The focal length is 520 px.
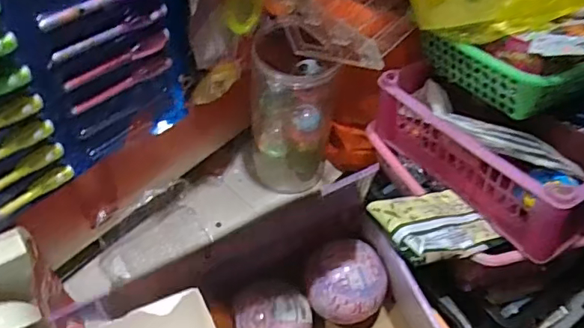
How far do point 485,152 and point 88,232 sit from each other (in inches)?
20.53

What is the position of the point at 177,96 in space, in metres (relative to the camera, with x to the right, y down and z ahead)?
(-0.149, -0.088, 0.681)

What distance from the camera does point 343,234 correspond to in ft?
2.09

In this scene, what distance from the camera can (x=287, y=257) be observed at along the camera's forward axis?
0.60 metres

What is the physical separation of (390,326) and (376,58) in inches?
12.47

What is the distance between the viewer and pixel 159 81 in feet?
2.12

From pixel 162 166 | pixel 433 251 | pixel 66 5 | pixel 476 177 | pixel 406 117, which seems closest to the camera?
pixel 66 5

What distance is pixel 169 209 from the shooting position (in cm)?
84.3

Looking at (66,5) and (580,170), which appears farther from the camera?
(580,170)

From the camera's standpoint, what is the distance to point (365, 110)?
2.683 ft

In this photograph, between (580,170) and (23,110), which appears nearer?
(23,110)

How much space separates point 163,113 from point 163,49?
0.349 feet

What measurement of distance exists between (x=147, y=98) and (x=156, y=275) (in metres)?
0.27

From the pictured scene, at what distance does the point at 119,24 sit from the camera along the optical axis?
541 millimetres

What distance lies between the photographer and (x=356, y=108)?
2.704 ft

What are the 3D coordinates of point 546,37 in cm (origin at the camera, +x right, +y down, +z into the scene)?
(26.8, -13.3, 54.8)

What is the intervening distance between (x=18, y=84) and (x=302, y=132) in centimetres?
38.8

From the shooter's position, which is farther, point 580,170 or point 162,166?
point 162,166

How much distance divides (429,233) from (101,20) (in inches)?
16.14

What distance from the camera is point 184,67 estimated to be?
2.129 feet

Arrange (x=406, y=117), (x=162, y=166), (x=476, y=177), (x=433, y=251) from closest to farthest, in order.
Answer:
1. (x=433, y=251)
2. (x=476, y=177)
3. (x=406, y=117)
4. (x=162, y=166)

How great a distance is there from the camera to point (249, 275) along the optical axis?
57.5cm

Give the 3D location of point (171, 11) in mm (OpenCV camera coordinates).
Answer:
(-136, -172, 587)
